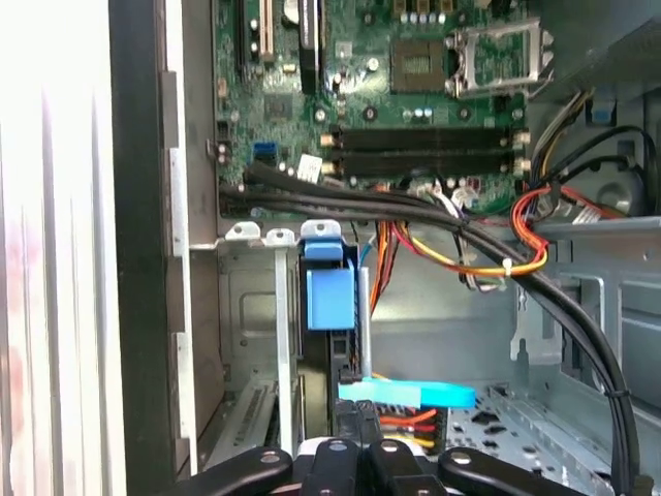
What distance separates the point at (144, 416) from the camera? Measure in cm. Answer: Close to 16.3 centimeters.
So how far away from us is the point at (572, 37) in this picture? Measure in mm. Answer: It's about 274 millimeters away.
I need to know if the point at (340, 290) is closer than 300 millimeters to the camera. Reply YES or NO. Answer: YES
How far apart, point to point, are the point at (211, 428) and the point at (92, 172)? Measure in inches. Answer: Straight line: 8.9 inches.
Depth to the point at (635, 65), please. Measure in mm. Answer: The point at (635, 65) sits about 269 millimeters away.
